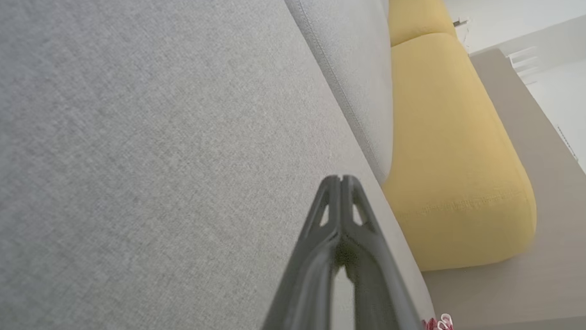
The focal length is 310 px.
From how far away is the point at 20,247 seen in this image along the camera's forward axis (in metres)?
0.13

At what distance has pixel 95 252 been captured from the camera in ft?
0.48

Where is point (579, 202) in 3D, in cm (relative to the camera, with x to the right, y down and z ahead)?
(88.6, 11.8, 84.0)

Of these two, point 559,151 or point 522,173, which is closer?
point 522,173

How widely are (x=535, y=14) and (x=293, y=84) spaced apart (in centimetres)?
215.7

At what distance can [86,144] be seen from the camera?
15.1cm

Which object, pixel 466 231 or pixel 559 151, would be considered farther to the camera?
pixel 559 151

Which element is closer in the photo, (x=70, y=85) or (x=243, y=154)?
(x=70, y=85)

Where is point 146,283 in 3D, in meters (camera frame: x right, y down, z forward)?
(-0.069, 0.057, 0.161)

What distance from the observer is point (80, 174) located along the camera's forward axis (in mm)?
147

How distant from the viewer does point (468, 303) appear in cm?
83.3

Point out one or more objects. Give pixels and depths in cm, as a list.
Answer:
- wooden ledge (556, 259): 77.5 cm

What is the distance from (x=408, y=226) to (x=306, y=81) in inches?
22.86

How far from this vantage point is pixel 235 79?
24.7cm

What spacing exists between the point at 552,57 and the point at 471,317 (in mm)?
1674

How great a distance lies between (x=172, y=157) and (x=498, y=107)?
152.7cm

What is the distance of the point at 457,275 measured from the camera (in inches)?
35.39

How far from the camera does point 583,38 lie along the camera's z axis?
1499 millimetres
